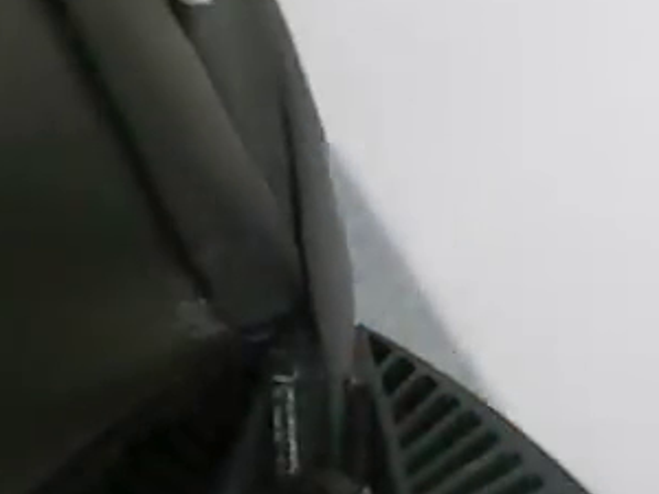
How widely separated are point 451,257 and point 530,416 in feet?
0.281

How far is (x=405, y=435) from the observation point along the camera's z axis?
109 millimetres

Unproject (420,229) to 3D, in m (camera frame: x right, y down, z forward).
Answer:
(0.039, -0.008, 0.426)

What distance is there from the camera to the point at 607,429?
1.431 ft

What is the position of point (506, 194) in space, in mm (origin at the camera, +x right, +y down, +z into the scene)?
(72, -21, 399)

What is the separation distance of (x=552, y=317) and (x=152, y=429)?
0.333 meters

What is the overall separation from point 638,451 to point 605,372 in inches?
1.64

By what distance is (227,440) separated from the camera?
111mm

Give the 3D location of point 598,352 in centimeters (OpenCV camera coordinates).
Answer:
(11.5, 4.5, 41.8)

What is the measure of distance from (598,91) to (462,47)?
0.176ft

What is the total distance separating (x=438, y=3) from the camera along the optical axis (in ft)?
1.186

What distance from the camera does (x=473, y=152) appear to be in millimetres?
393

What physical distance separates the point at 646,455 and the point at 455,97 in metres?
0.182

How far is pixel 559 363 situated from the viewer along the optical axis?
43.1 centimetres

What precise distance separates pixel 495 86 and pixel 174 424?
0.284 meters

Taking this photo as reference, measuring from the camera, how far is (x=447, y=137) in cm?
39.4

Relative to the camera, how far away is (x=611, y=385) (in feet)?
1.388

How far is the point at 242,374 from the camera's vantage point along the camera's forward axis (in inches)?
4.79
